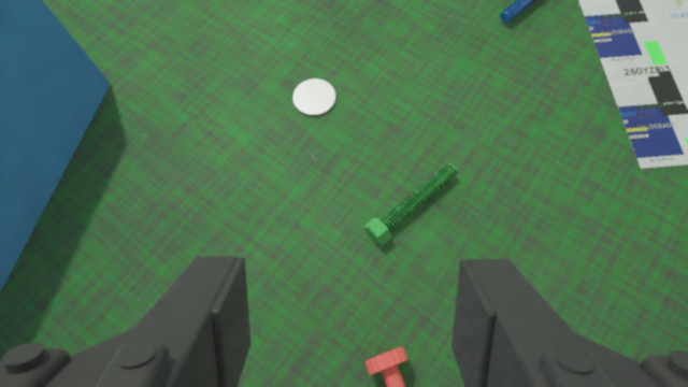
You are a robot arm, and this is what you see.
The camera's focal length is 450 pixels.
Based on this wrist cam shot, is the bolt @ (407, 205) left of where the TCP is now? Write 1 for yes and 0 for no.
0
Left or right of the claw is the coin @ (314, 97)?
Left.
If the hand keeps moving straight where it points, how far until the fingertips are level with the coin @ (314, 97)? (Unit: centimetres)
12.6 cm.
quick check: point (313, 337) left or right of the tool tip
Left.
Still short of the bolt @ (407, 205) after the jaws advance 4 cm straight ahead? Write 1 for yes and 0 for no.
1
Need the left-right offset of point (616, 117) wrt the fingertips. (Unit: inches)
4.7 in right.
